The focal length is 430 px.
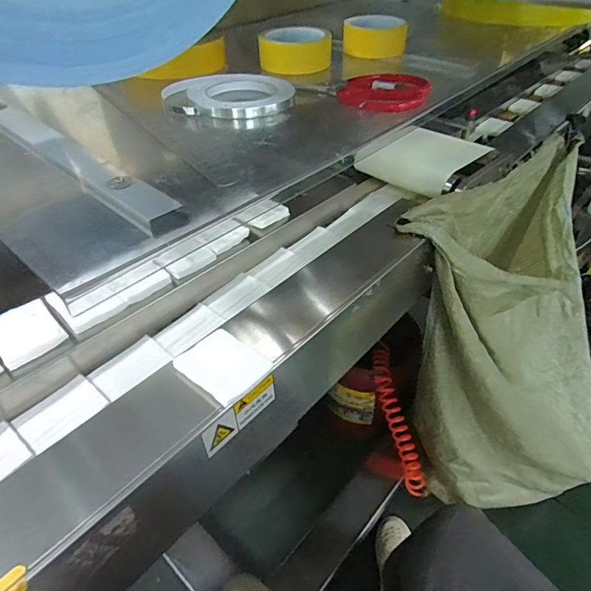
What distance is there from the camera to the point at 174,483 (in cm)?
80.5

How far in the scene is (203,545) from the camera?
3.388ft

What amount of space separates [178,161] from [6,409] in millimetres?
370

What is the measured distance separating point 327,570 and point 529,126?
152.4 cm

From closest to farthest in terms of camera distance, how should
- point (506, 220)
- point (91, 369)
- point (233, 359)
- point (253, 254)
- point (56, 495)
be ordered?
point (233, 359), point (91, 369), point (253, 254), point (56, 495), point (506, 220)

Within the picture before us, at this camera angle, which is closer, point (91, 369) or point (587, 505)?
point (91, 369)

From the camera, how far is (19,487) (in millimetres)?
748

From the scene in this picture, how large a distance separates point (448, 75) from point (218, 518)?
1184 millimetres

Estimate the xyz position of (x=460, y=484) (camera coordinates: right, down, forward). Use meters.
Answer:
(0.414, 0.473, 1.078)

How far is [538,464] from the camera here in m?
0.995

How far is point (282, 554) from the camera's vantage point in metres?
1.232

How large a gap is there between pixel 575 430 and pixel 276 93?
1.130 m

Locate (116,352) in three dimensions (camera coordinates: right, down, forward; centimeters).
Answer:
(-23.7, 7.5, 57.0)

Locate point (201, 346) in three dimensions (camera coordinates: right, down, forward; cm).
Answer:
(-10.9, 5.8, 49.6)

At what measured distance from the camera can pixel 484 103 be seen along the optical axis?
4.713 feet

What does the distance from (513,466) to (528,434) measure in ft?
0.625

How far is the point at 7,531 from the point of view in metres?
0.730

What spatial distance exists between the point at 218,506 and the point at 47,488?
53.7 centimetres

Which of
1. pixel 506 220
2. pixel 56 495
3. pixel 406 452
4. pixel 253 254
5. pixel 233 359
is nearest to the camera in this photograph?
pixel 233 359

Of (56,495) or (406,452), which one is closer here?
(56,495)

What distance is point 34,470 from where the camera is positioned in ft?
2.527

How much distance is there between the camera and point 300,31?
0.580 m

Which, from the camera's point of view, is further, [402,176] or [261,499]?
[261,499]
